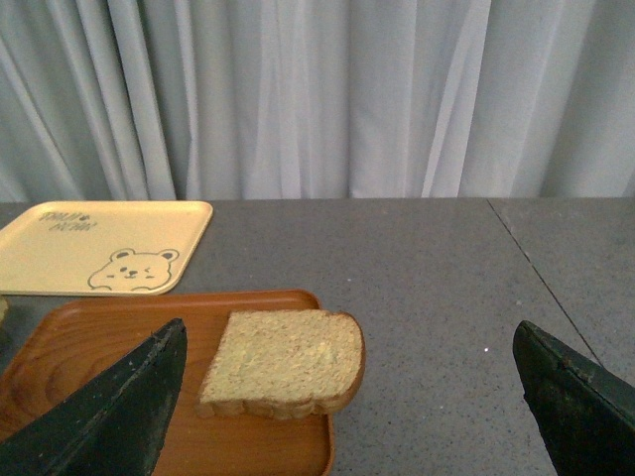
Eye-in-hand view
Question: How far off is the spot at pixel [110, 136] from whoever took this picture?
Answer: Maybe 62.7 centimeters.

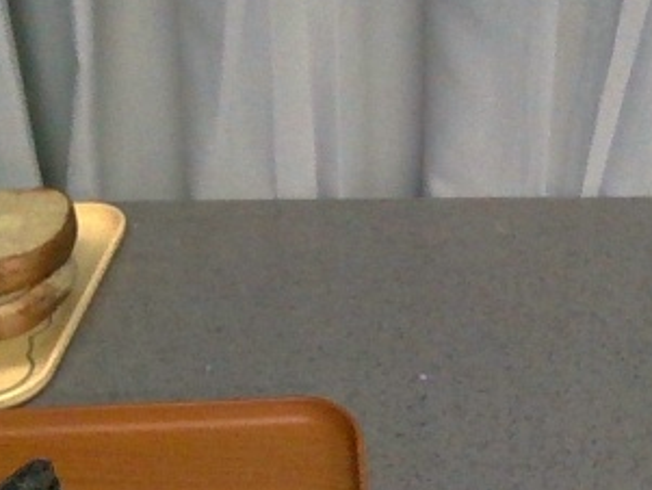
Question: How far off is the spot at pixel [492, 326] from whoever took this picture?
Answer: Maybe 53.9 centimeters.

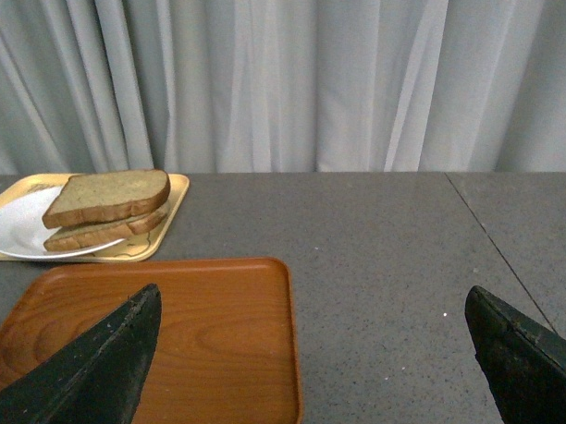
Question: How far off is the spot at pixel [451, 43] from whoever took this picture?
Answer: Maybe 54.5 centimeters.

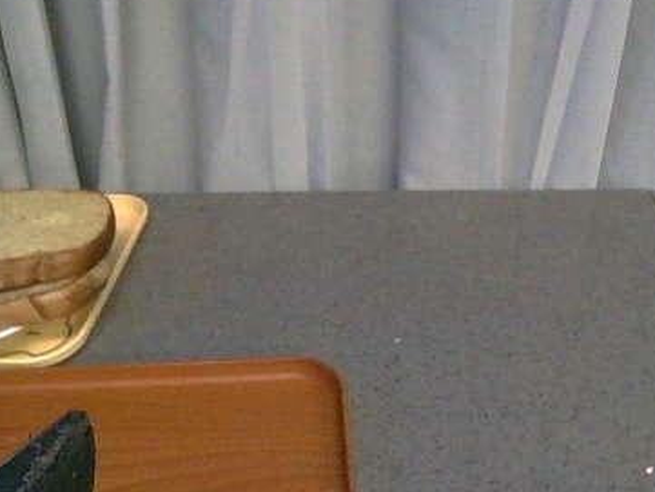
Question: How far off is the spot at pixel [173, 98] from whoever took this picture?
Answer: Maybe 66.1 centimeters.

